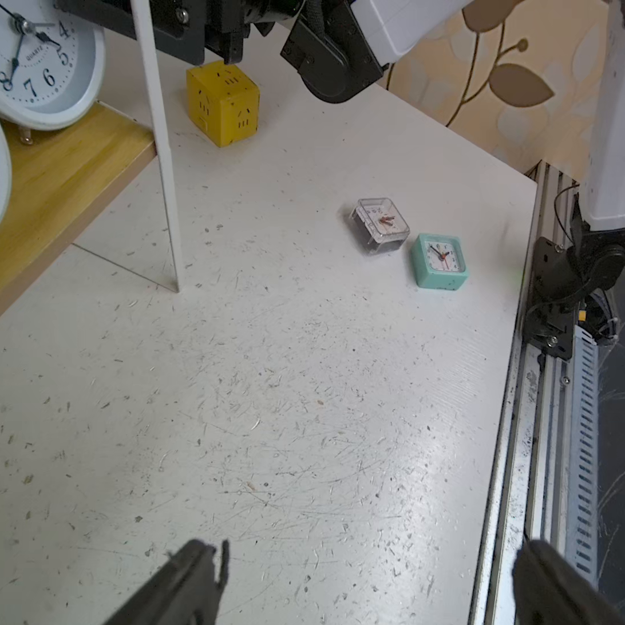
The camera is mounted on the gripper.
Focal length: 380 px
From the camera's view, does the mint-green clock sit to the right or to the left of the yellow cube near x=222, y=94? right
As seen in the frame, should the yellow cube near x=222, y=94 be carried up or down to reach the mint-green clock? down
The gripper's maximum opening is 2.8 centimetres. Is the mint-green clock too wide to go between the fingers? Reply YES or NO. YES
